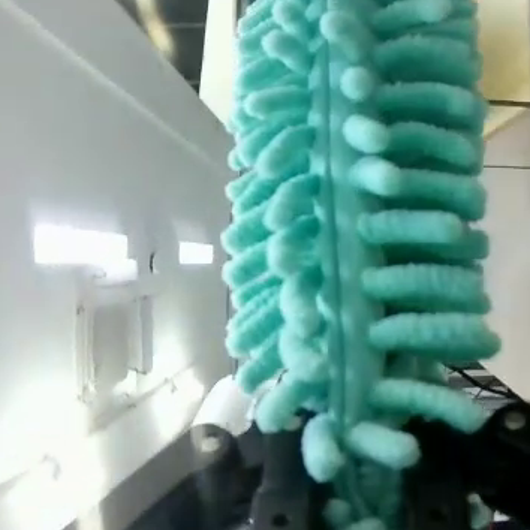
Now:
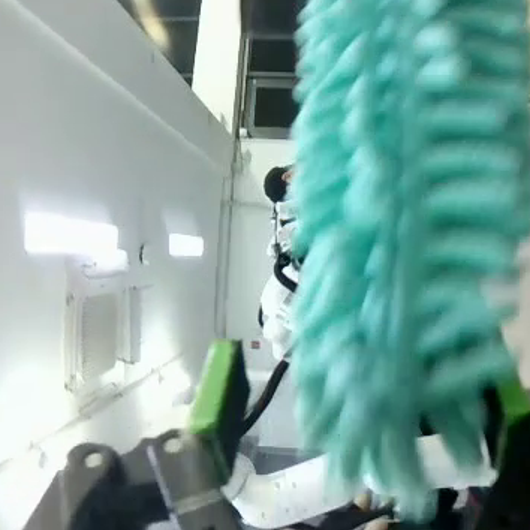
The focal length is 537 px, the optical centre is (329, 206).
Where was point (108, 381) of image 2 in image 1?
[121, 391]
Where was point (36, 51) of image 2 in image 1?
[41, 63]
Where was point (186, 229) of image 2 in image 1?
[196, 237]
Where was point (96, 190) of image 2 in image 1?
[105, 200]
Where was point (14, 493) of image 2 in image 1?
[27, 502]
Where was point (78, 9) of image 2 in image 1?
[82, 20]
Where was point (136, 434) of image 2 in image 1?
[149, 442]
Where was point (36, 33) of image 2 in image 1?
[41, 45]
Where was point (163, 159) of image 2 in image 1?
[172, 167]
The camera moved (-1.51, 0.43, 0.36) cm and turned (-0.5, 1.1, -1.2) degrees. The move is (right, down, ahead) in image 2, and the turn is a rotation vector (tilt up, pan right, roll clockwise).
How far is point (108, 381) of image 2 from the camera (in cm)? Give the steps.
In image 1: (121, 391)
Lens distortion: too large to triangulate
Depth ≈ 308.0 cm
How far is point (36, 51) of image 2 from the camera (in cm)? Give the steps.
In image 1: (41, 63)
Lens distortion: too large to triangulate
Depth ≈ 220.5 cm
